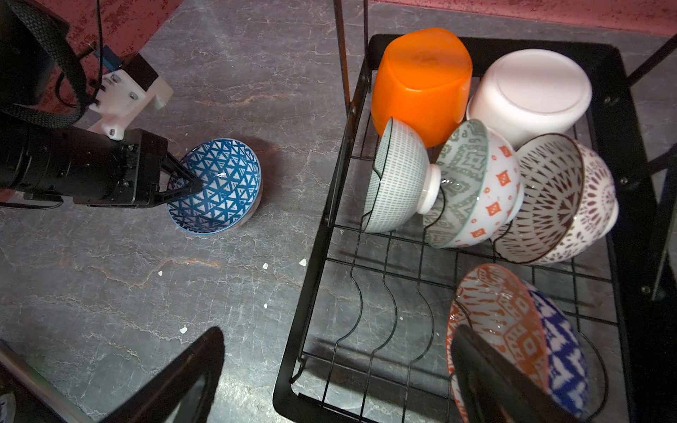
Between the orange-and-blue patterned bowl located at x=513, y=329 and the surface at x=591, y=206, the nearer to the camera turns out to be the surface at x=591, y=206.
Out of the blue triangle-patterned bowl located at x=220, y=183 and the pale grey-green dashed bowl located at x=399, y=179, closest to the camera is the pale grey-green dashed bowl.
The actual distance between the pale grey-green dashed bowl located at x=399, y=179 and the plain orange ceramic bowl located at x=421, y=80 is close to 4.4 inches.
